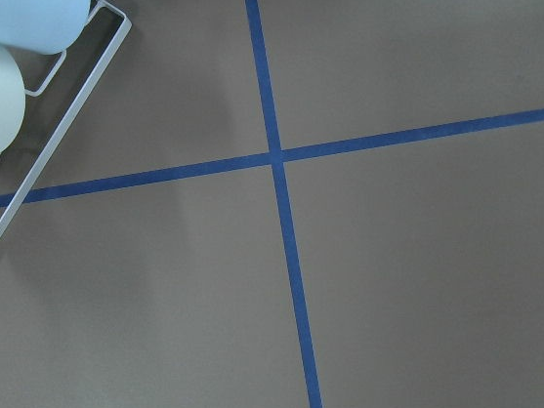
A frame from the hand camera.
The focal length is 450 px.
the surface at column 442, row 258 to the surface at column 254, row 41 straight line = 233 mm
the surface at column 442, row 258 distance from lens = 370 mm
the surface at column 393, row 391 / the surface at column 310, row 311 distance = 94 mm
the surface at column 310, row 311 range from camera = 368 mm
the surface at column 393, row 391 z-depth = 368 mm
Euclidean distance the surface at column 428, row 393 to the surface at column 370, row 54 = 280 mm
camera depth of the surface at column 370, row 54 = 372 mm
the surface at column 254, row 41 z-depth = 371 mm
